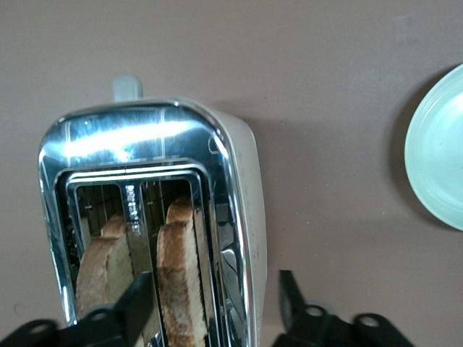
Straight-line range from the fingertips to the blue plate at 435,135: 0.30m.
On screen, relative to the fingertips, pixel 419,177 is higher.
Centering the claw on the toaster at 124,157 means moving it 0.06m to the left and 0.07m up.
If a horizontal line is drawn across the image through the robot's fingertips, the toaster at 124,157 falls above it.
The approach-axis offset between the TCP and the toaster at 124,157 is 0.03m.
